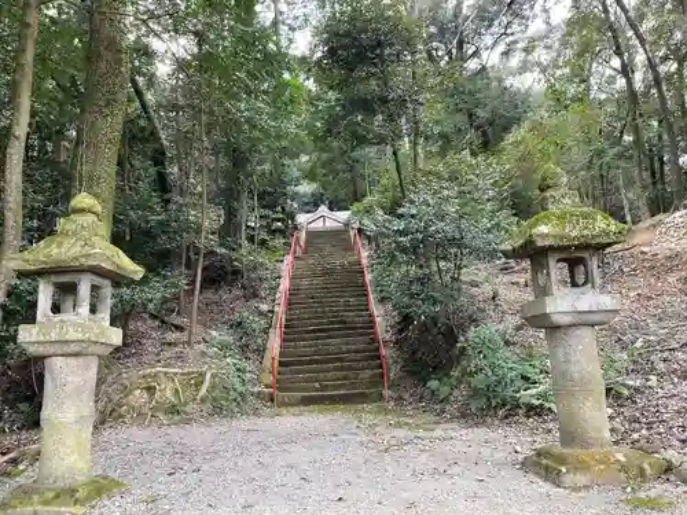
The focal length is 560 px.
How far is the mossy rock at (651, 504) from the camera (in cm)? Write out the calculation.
Edge pixels: (625, 500), (672, 504)
Real span ≈ 30.9 cm
Apparent span = √((672 - 625)² + (504 - 500)²) = 47 px
Distance = focal length × real span / apparent span = 560 × 30.9 / 47 = 368.2 cm
